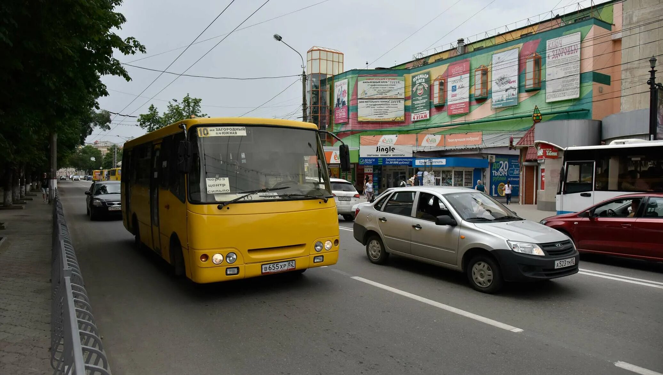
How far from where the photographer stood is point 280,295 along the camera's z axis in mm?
6801

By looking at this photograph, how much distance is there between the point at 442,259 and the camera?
25.1 feet

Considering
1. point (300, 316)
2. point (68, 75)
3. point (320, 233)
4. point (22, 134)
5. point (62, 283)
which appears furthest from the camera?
point (22, 134)

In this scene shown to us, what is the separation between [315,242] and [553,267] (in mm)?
3469

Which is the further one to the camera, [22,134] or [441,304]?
[22,134]

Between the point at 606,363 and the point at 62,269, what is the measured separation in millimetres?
5713

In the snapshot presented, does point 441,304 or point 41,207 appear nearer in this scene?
point 441,304

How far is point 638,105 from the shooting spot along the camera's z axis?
31.0 meters

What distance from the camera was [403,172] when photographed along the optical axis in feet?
137

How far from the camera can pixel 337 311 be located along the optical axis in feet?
19.8

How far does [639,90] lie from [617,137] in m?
8.55

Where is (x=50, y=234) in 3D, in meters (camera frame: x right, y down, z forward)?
(-8.74, 1.45, 14.30)

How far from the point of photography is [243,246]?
6.29m

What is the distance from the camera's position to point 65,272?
180 inches

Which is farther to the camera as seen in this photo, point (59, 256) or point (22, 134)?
point (22, 134)

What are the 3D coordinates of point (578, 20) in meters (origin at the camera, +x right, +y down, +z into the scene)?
(19.86, -13.46, 37.03)

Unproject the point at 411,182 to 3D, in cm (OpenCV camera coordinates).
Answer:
(464, -30, 2686)

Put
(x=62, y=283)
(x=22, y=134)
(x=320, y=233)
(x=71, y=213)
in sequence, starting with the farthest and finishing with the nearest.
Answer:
(x=71, y=213)
(x=22, y=134)
(x=320, y=233)
(x=62, y=283)

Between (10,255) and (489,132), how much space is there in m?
35.5

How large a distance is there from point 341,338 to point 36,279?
5.85 meters

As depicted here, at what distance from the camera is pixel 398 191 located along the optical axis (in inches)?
355

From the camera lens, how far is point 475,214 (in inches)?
300

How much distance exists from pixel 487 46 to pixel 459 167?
18930 mm
